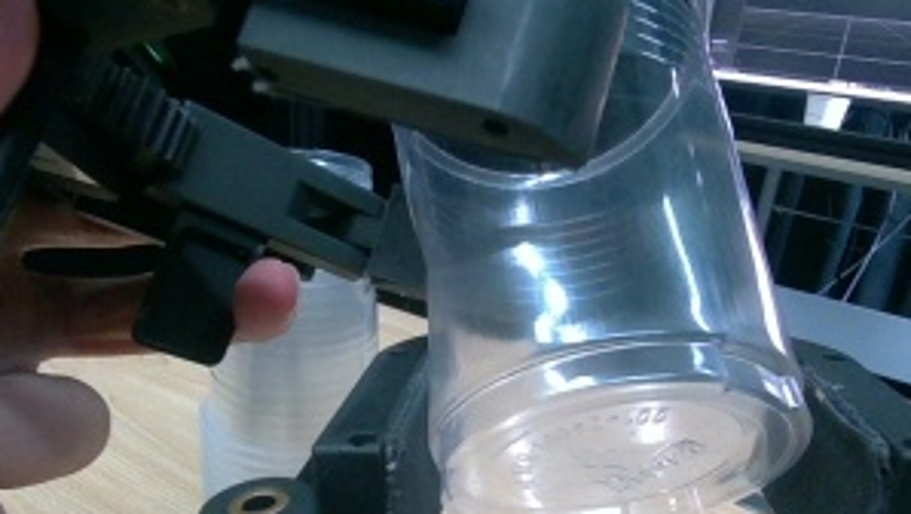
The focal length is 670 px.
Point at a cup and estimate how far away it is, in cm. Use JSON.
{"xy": [619, 417], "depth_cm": 7.9}
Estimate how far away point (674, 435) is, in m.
0.083
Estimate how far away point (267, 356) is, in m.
0.219
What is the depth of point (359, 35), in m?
0.072
